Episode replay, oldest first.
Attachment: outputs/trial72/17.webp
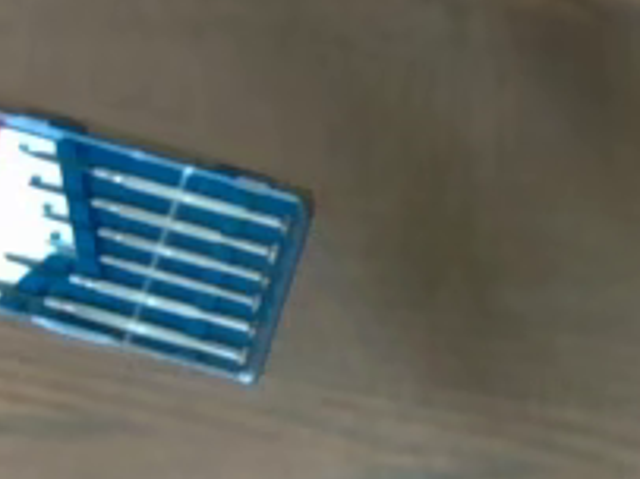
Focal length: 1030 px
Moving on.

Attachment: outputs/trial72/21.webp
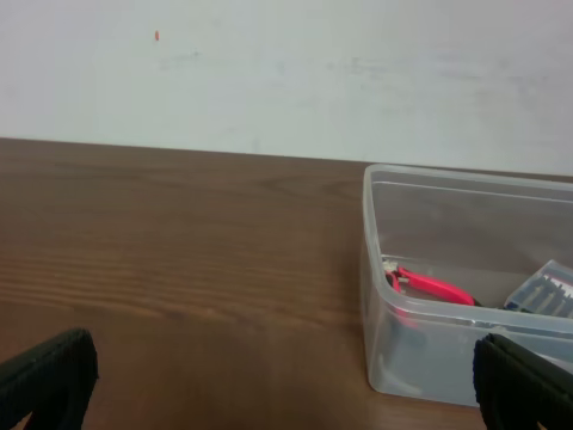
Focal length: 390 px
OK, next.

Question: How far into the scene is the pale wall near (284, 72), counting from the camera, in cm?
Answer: 53.9 centimetres

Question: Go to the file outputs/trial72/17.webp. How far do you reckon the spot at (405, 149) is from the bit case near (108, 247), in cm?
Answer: 11.4 centimetres

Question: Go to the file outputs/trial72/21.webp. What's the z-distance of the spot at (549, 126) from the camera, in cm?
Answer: 56.0 centimetres

